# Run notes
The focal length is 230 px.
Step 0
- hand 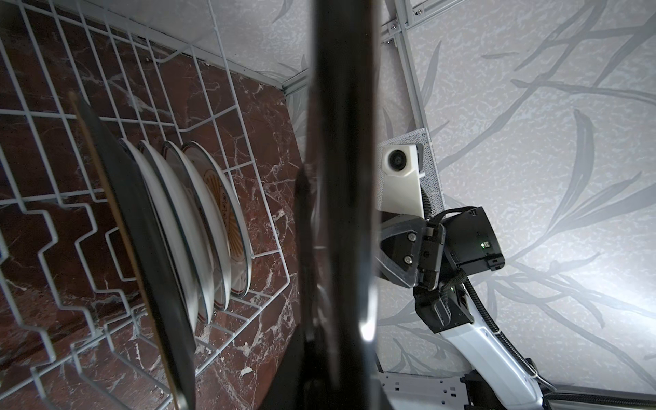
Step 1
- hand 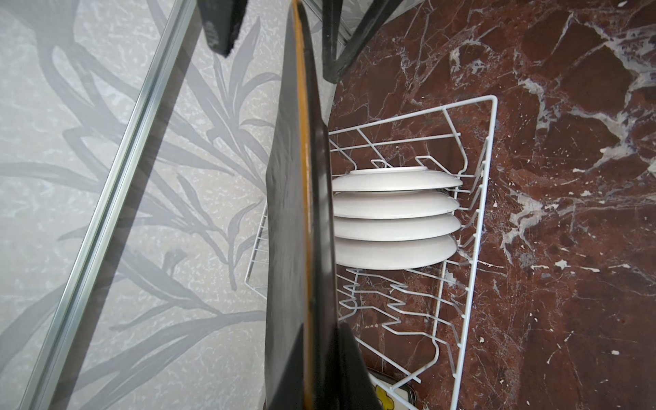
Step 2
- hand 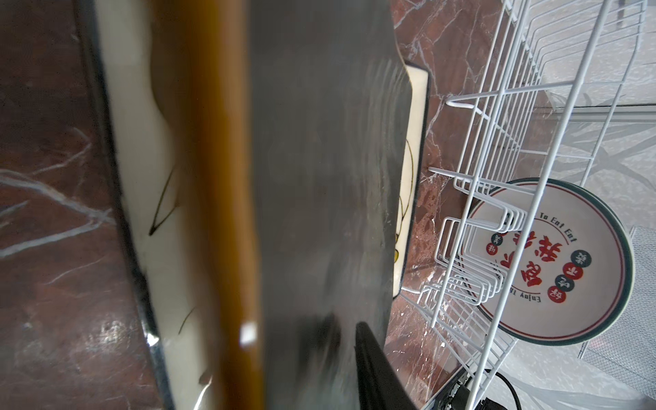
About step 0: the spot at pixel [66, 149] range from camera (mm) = 266
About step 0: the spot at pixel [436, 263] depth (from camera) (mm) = 230
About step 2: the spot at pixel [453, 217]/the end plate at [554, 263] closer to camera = end plate at [554, 263]
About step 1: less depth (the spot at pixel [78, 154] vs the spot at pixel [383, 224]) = spot at pixel [383, 224]
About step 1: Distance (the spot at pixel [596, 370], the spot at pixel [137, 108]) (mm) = 682
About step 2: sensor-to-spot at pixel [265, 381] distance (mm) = 64
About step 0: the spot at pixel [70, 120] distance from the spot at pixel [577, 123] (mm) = 929
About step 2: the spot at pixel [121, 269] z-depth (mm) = 122
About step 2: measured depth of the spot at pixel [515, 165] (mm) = 508
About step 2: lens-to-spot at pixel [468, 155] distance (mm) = 346
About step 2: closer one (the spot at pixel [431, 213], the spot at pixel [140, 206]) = spot at pixel [140, 206]
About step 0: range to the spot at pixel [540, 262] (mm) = 611
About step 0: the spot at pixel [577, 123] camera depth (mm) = 533
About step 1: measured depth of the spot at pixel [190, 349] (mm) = 482
